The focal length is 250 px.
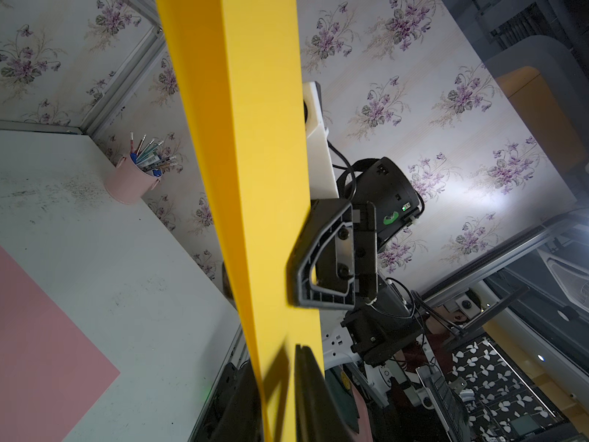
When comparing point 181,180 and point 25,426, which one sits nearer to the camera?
point 25,426

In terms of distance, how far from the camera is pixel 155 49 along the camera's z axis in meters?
0.672

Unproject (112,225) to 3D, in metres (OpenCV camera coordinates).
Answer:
(-0.454, 0.011, 0.596)

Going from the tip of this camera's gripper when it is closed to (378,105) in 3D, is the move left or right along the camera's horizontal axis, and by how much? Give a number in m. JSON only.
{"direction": "right", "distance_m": 0.231}

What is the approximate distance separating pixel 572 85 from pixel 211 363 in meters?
2.543

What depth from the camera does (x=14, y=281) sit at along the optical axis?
38.1cm

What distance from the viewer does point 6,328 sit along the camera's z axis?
34.4cm

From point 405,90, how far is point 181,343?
0.821 m

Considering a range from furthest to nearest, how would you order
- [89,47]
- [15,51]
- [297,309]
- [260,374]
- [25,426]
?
[89,47], [15,51], [25,426], [297,309], [260,374]

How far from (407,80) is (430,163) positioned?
21.6cm

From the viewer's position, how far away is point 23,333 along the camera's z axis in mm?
356

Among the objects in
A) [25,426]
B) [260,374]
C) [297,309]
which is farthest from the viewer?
[25,426]

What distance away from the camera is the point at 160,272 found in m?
0.636

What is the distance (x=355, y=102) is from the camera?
2.261ft

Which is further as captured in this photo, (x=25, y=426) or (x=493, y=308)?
(x=493, y=308)

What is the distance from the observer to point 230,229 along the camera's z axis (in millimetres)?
64

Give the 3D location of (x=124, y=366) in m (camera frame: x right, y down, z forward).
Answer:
(-0.314, 0.250, 0.443)

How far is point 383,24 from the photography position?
64.0 centimetres

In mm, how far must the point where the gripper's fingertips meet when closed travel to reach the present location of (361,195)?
183

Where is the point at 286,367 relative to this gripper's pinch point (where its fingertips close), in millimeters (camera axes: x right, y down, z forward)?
(1, 0, -6)

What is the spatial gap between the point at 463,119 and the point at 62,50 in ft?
3.224

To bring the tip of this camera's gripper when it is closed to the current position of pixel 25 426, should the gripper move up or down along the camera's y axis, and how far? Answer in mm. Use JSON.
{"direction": "down", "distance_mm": 203}

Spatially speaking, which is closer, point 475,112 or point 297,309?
point 297,309

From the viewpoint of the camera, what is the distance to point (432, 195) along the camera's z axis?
72.4 centimetres

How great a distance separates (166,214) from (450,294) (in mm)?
914

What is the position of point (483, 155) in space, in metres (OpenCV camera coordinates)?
(0.505, -0.164, 0.686)

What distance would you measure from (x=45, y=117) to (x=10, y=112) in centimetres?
7.8
